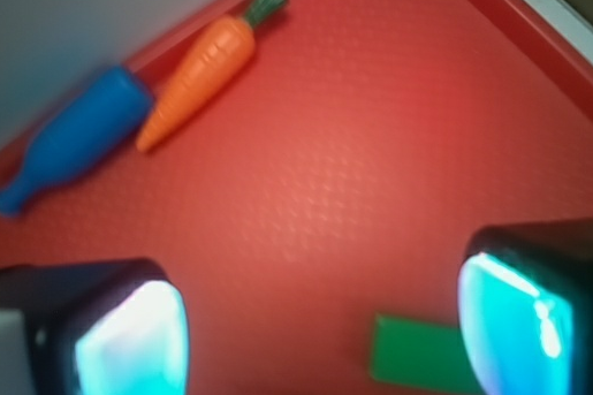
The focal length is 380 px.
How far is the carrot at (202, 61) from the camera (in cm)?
23.3
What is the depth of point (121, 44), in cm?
23.5
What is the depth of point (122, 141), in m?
0.236
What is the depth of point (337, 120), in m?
0.237
